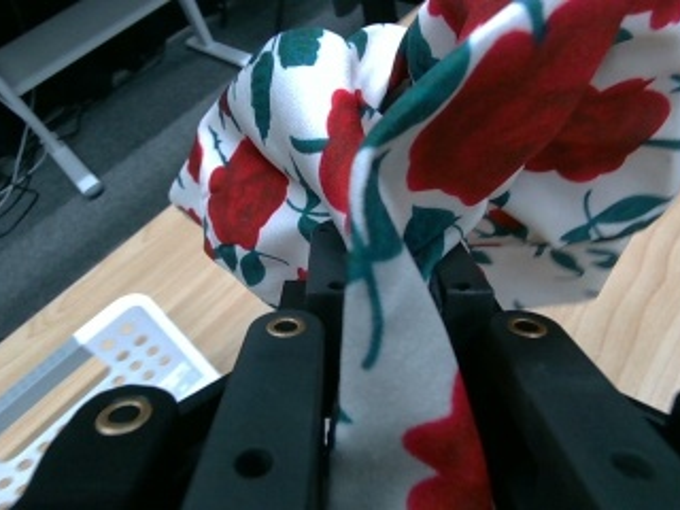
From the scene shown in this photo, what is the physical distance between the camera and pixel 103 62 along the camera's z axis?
193.7 centimetres

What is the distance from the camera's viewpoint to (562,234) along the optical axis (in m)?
0.124

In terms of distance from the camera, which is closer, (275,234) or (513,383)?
(513,383)

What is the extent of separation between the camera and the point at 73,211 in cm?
154.9

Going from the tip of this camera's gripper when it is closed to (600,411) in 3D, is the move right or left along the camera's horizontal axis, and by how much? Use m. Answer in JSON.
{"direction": "right", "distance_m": 0.023}

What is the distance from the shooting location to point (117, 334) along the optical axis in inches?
11.28

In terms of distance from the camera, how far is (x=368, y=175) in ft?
0.238

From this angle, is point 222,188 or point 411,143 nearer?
point 411,143

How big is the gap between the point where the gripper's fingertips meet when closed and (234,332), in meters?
0.253

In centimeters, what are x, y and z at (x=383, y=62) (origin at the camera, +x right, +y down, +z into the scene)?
(1.0, -4.4, 10.4)

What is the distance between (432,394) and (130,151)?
184.7 cm

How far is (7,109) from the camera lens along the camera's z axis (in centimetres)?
167.1

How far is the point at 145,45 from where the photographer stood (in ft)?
6.724

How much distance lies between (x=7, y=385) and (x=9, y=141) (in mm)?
1770

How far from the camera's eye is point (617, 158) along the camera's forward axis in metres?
0.100

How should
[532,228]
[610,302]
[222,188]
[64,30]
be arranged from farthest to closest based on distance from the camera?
[64,30] > [610,302] > [222,188] > [532,228]

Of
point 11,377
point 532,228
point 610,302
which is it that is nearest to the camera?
point 532,228

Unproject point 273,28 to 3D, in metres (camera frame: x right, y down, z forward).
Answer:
(-0.288, -0.976, 1.972)

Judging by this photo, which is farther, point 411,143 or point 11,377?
point 11,377

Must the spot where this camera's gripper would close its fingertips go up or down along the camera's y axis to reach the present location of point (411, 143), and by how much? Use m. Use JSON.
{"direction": "up", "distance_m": 0.025}

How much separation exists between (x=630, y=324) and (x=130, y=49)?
2253 mm

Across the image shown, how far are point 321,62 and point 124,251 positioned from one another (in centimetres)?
37.8

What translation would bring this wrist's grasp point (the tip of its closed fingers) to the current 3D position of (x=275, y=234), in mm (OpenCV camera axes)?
(-29, -12, 20)

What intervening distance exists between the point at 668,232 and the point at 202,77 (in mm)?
1912

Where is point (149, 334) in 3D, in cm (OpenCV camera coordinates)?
(-12.5, 5.3, 30.3)

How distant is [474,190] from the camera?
8.9 centimetres

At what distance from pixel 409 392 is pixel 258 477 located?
2.4 cm
